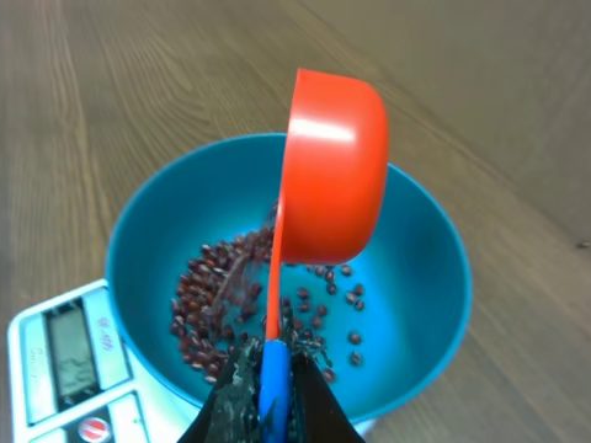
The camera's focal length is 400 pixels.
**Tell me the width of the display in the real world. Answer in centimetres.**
2.2 cm

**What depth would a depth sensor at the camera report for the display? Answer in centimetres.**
22.4 cm

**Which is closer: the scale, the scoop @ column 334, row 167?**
the scoop

